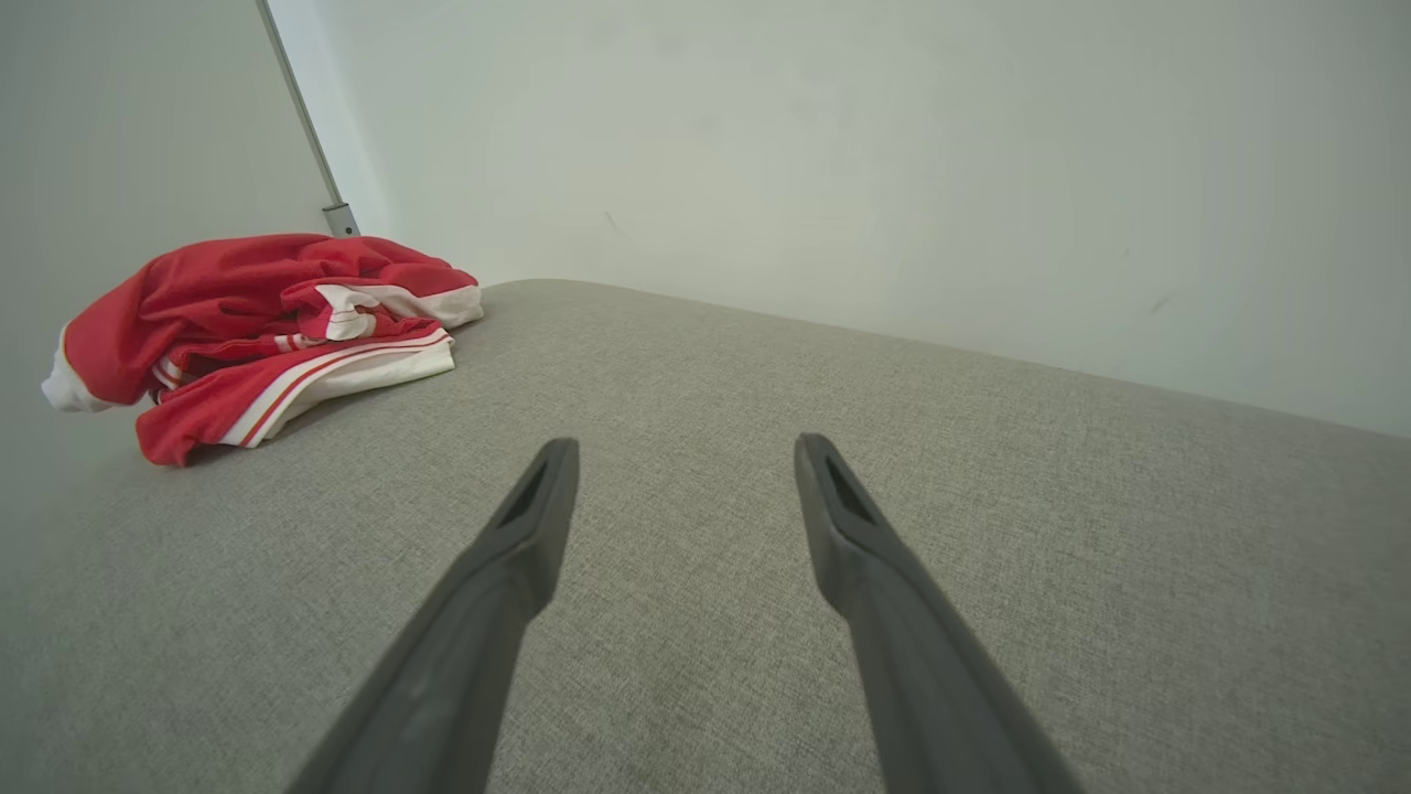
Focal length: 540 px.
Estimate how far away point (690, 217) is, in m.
0.61
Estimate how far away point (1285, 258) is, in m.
0.35
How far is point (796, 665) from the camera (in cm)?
16.5
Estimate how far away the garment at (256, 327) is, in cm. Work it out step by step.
Actual size ≈ 11.9 cm
Endpoints: (222, 240), (292, 419)
Size in the image = sqrt((292 - 222)^2 + (419 - 240)^2) = 192 px
Distance from the camera = focal length * actual size / size in the image = 540 * 11.9 / 192 = 33.5 cm
